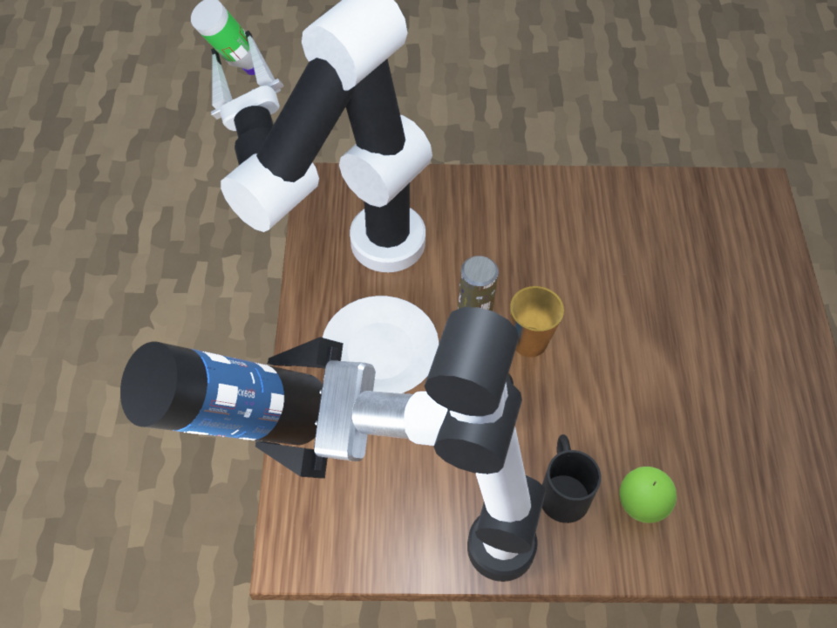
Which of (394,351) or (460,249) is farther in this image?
(460,249)

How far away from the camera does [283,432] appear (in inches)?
41.22

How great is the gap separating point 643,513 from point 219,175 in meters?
1.62

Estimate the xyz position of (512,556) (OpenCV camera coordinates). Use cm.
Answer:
(11.9, 30.7, 115.3)

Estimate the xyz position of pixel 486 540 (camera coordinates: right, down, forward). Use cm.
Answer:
(8.2, 27.0, 108.6)

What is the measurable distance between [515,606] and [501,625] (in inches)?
1.89

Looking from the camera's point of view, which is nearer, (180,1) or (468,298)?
(468,298)

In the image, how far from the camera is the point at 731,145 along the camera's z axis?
251.2cm

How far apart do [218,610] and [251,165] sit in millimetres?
1005

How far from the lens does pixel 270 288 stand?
2.23m

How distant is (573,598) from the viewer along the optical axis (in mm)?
1181

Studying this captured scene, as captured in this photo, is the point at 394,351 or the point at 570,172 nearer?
the point at 394,351

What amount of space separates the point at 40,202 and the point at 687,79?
183.3cm

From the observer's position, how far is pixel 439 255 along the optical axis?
1.46 m

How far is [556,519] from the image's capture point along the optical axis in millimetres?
1221

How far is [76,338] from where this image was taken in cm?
215.0

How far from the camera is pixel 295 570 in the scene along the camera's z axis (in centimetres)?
118.5
